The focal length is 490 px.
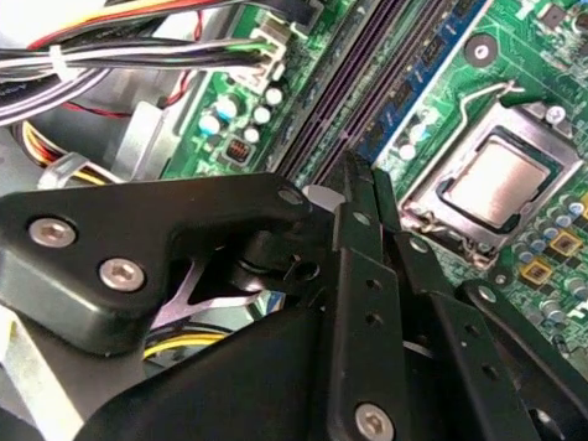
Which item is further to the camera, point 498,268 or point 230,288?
point 498,268

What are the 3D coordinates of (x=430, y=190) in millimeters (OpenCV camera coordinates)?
(56, -13, 199)

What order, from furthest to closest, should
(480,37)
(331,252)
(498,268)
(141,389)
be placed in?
(498,268) → (480,37) → (331,252) → (141,389)

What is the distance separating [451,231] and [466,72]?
0.07 m

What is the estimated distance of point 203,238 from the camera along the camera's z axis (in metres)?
0.10

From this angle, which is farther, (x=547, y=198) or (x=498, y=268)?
(x=498, y=268)

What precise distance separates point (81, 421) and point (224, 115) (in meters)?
0.14

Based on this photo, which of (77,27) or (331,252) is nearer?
(331,252)

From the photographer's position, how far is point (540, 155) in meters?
0.19

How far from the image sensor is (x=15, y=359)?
7.6 cm

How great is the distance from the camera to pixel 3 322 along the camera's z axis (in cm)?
7.6

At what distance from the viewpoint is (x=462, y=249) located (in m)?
0.21

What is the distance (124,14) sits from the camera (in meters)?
0.13

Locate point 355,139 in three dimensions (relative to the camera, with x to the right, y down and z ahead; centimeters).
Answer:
(2.4, -3.2, 19.1)

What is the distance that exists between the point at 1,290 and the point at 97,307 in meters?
0.02

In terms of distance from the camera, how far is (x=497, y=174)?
0.19m

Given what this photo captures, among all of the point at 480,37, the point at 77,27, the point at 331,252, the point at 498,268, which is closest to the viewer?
the point at 331,252

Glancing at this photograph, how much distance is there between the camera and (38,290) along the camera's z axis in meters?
0.07

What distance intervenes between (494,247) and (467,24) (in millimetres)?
96

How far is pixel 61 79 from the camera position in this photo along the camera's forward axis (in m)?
0.14

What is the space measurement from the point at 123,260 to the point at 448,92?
0.14 meters

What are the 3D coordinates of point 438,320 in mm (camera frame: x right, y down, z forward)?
(29, 20, 95)
